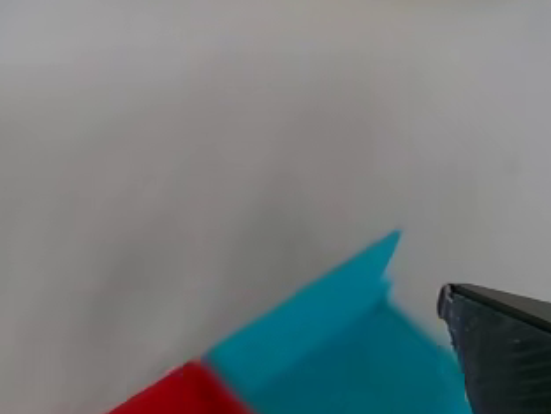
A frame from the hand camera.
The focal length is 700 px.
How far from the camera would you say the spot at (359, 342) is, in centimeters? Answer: 20.3
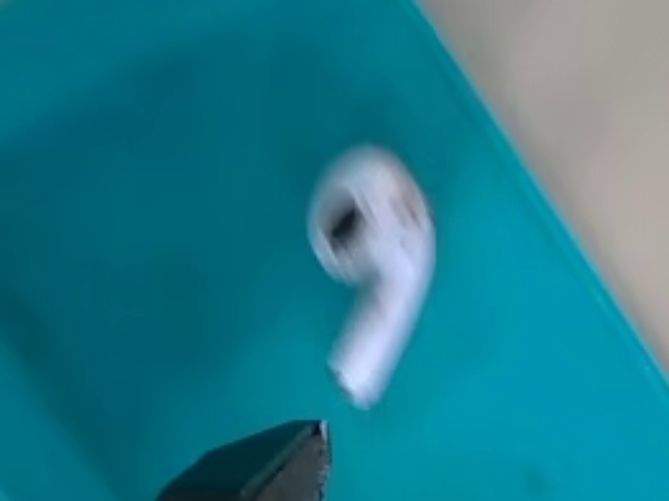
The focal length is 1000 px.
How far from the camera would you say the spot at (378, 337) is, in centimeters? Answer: 15.8
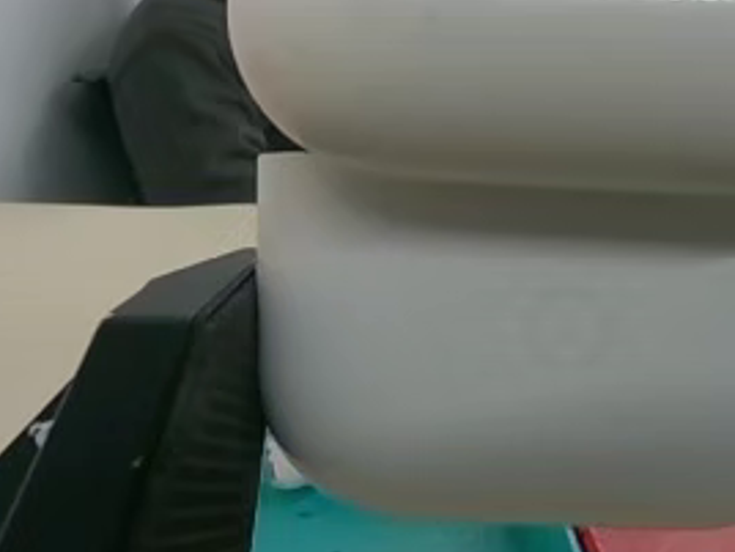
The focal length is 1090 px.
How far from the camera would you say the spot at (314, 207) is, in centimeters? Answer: 8.6
